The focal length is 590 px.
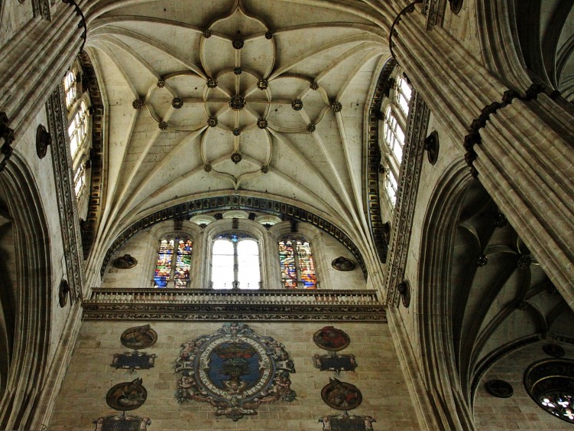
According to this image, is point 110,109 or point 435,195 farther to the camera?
point 110,109

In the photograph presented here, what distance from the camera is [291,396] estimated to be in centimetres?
1225

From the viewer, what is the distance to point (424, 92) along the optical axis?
10751 millimetres

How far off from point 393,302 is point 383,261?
66.5 inches

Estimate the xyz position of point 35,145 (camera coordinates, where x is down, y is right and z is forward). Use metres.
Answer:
(-1.33, -4.74, 10.91)

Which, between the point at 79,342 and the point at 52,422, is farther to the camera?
the point at 79,342

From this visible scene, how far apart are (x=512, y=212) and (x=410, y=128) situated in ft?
19.7

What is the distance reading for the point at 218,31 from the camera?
1726 centimetres

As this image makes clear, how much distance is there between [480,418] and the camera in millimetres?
12694

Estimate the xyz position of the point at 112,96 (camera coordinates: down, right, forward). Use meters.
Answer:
(-3.64, -5.34, 17.90)

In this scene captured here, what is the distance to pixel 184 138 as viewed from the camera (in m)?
19.2

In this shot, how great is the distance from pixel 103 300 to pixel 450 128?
936cm

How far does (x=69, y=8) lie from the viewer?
11882 millimetres

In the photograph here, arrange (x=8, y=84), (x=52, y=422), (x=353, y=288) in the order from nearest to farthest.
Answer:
(x=8, y=84), (x=52, y=422), (x=353, y=288)

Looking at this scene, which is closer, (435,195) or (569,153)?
(569,153)

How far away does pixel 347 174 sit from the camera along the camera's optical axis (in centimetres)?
1878

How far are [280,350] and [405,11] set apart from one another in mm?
7872

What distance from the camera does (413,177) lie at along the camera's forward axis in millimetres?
13379

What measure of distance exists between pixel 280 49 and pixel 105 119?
5690mm

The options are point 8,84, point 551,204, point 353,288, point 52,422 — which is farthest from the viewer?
point 353,288

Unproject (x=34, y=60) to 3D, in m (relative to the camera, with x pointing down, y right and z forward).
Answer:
(-2.59, -4.22, 9.65)

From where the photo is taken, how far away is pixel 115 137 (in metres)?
18.0

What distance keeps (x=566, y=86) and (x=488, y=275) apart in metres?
4.59
